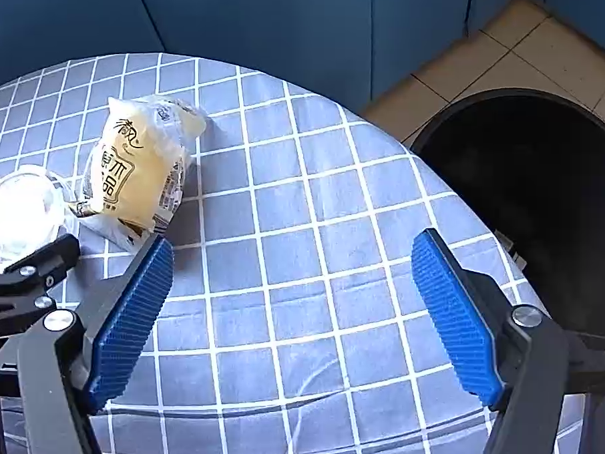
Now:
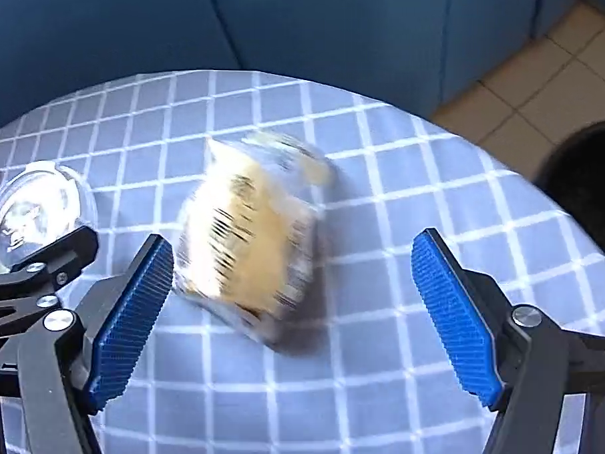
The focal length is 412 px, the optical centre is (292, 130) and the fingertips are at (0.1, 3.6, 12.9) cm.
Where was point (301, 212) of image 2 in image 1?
[180, 156]
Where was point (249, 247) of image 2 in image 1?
[130, 174]
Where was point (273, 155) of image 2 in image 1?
[156, 108]
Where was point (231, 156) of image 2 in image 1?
[121, 107]
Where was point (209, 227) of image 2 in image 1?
[101, 159]
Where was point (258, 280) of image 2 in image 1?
[137, 203]
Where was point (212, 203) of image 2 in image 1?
[104, 142]
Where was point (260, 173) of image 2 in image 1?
[142, 120]
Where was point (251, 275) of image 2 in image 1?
[131, 197]
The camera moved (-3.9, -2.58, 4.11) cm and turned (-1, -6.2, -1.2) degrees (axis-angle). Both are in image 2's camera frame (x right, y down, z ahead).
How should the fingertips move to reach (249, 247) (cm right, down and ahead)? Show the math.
Match in image 1: (130, 174)
Lens distortion: small
Without the rotation = (130, 174) rotated by (1, 6.2, 1.2) degrees = (179, 162)
Disparity in y = 162 - 247 = -85 px
Pixels from centre = 162 - 130 = 32 px
Depth = (focal length * move down - pixels from centre * move ahead) / disparity = (412 * (-2.58) - 32 * 4.11) / (-85) = (-1062.96 - 131.52) / (-85) = -1194.48 / (-85) = 14.1 cm
Right of the camera = (x - centre x) * depth / focal length = (249 - 292) * 14.1 / 412 = -1.5 cm
Down from the camera = (y - centre y) * depth / focal length = (247 - 130) * 14.1 / 412 = 4.0 cm
From the fingertips = (right, down, depth) - fingertips = (-1.5, 4.0, 14.1) - (0.1, 3.6, 12.9) = (-1.6, 0.4, 1.2) cm
Is that point where the fingertips would close? maybe
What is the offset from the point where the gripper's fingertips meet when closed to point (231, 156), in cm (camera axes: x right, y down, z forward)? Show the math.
Match in image 1: (121, 107)
Lens distortion: too large to triangulate
Estimated depth ~ 15.3 cm
Right of the camera = (x - centre x) * depth / focal length = (231 - 292) * 15.3 / 412 = -2.3 cm
Down from the camera = (y - centre y) * depth / focal length = (156 - 130) * 15.3 / 412 = 1.0 cm
From the fingertips = (right, down, depth) - fingertips = (-2.3, 1.0, 15.3) - (0.1, 3.6, 12.9) = (-2.4, -2.6, 2.4) cm
Is that point where the fingertips would close? no
